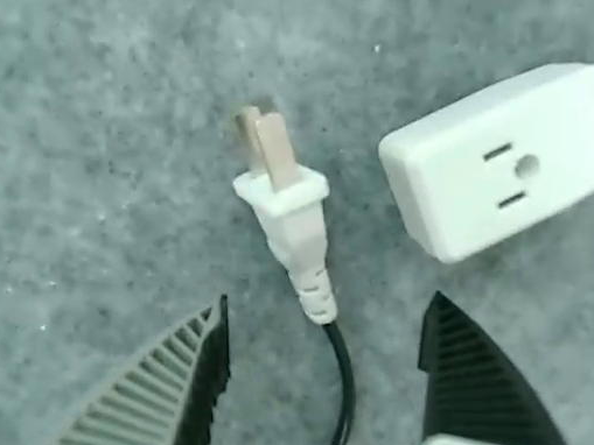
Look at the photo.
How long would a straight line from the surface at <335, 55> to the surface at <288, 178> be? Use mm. 36 mm
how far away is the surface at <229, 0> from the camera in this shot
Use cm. 12.7 cm
